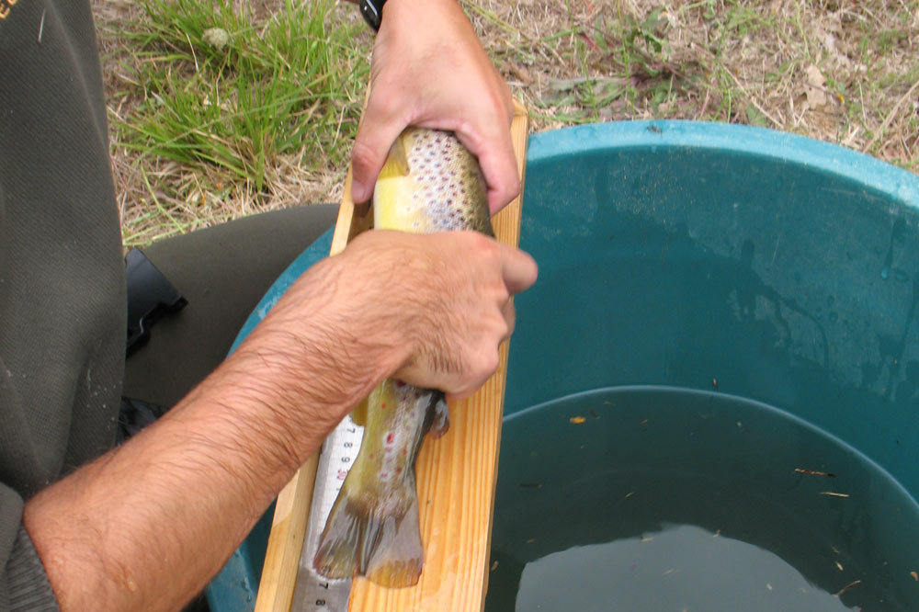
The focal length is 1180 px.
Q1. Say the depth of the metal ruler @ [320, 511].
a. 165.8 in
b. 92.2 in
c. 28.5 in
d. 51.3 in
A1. c.

